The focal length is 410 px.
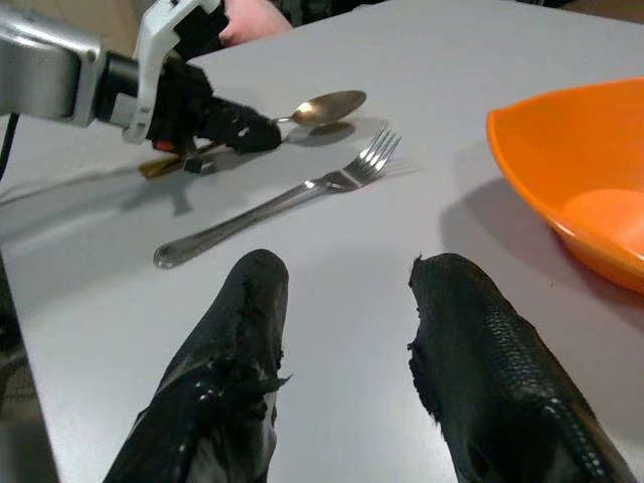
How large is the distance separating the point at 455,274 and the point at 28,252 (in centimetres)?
29.8

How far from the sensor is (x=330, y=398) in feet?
0.598

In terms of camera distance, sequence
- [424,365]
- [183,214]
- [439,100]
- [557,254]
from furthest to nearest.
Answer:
[439,100]
[183,214]
[557,254]
[424,365]

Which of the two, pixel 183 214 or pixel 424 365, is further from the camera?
pixel 183 214

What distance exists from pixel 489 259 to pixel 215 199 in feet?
0.627

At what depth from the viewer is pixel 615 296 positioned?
0.690 feet

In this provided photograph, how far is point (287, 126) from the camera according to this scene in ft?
1.221

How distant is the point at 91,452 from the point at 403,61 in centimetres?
45.1

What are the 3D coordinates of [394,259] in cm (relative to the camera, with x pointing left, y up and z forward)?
(-4.3, -1.2, 24.2)

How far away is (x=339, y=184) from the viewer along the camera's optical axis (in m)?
0.295

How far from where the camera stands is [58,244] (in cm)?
27.9

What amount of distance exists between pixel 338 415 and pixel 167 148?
224 millimetres

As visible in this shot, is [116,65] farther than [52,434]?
Yes

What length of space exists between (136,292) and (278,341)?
0.186 metres

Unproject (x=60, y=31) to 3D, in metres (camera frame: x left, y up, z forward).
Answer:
(0.156, 0.124, 0.242)

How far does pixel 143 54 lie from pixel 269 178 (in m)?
0.116

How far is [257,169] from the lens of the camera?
0.325 meters

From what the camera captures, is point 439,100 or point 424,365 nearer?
point 424,365

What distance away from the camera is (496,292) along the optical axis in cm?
7.6

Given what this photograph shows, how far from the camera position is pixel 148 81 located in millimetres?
257

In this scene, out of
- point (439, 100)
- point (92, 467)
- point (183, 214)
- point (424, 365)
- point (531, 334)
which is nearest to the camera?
point (531, 334)

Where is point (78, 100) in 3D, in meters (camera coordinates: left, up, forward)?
(0.154, 0.088, 0.256)

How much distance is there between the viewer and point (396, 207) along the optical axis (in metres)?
0.276
